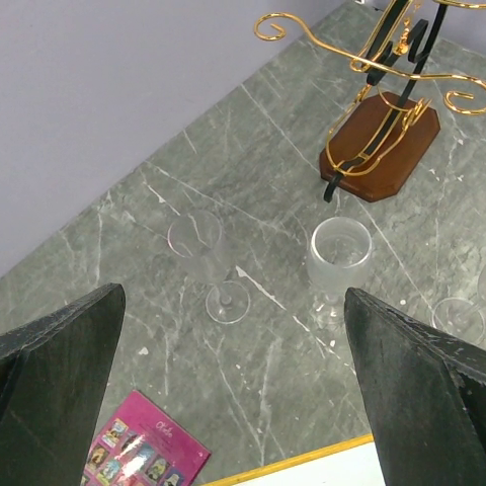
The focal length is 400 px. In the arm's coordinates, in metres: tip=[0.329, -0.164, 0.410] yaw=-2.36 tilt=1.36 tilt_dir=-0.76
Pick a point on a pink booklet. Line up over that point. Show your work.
Pink booklet: at (140, 450)
Where the gripper would land: (287, 408)
Gap right in the picture: about -0.184 m
Gap up in the picture: about -0.048 m
Picture right, in the arm's axes = (cos(yaw), sin(yaw)) = (cos(-2.36), sin(-2.36)) = (-0.710, -0.704)
Picture up, in the arm's axes = (-sin(yaw), cos(yaw)) = (0.704, -0.710)
Move = gap right * picture right + gap up * picture up = -0.184 * (-0.710, -0.704) + (-0.048) * (0.704, -0.710) = (0.097, 0.164) m
Goal = tip + move = (0.329, -0.164) + (0.097, 0.164) = (0.426, 0.000) m
Length of the move = sqrt(0.097^2 + 0.164^2) = 0.191 m
Lined up already (within 0.02 m)? 0.191 >= 0.02, so no
